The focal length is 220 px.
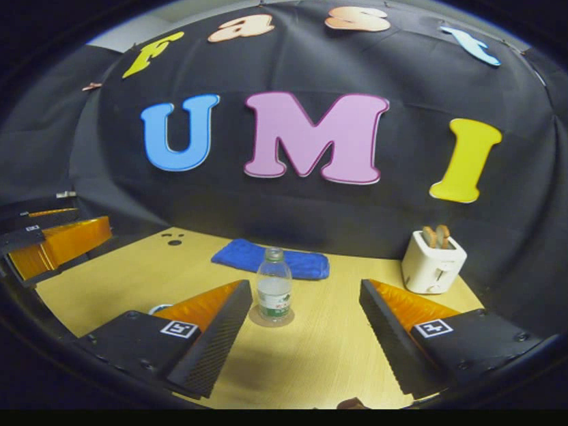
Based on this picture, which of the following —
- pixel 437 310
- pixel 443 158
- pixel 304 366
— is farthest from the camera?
pixel 443 158

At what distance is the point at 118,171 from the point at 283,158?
71.8 centimetres

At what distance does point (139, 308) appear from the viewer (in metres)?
0.41

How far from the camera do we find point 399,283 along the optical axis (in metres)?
0.60

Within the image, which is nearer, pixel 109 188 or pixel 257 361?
pixel 257 361

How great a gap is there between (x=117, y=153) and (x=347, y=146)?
36.00 inches

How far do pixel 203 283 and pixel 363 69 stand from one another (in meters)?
0.88

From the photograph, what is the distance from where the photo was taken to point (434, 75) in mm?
477

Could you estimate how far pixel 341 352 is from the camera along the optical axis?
343 mm

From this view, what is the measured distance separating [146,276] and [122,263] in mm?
147

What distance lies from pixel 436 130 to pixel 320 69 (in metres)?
0.43

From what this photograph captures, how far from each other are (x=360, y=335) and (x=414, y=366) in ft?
1.39

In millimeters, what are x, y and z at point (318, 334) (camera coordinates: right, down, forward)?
(68, 286, 402)

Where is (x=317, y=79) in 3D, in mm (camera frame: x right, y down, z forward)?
(99, -490, 600)

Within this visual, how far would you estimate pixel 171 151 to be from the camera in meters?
0.77

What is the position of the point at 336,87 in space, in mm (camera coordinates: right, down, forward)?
(156, -453, 596)

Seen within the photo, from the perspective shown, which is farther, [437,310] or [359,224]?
[359,224]

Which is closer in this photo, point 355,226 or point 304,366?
point 304,366

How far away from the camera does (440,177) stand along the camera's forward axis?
597mm

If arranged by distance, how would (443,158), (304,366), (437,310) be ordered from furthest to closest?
1. (443,158)
2. (304,366)
3. (437,310)

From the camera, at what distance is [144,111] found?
0.69 metres

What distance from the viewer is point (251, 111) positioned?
698 millimetres

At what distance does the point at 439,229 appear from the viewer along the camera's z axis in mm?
600
